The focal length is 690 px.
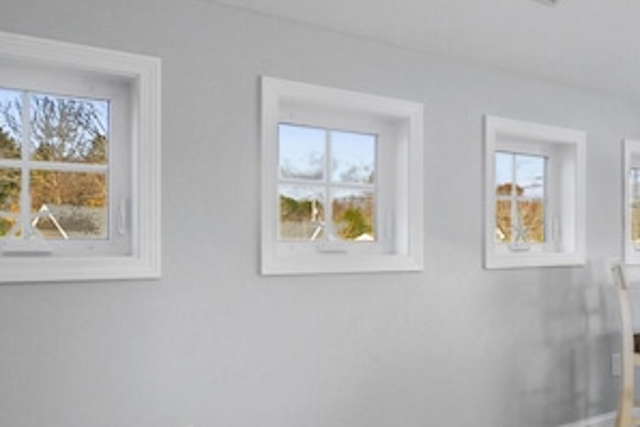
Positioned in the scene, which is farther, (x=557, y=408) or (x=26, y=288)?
(x=557, y=408)

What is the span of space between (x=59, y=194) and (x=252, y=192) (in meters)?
0.59

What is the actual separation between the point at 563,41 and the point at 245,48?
1.46 metres

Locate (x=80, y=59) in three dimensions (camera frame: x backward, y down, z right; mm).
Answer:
(-2316, -463, -695)

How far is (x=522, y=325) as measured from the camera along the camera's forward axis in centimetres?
319

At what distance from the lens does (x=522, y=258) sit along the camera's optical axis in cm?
320

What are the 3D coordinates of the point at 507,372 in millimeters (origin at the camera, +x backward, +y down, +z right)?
(-3137, 754, 888)

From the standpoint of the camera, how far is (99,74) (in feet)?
7.85

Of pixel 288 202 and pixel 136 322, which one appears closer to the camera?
pixel 136 322

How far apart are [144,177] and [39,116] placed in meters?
0.36

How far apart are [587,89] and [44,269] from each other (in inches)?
104

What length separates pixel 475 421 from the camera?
3029 mm

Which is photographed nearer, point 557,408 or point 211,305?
point 211,305

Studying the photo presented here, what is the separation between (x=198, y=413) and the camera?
7.99 feet

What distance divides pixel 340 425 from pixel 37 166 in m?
1.38

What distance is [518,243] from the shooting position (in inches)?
135

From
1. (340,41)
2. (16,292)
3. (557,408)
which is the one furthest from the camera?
(557,408)

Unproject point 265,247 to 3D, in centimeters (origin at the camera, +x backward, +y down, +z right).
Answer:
(-255, 13, -18)

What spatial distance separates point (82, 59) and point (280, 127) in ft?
2.38

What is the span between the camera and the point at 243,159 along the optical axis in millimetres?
2539

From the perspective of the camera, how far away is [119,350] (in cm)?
233

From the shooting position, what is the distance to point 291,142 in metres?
2.79

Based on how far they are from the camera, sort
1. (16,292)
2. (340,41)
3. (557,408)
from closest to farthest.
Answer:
(16,292) → (340,41) → (557,408)
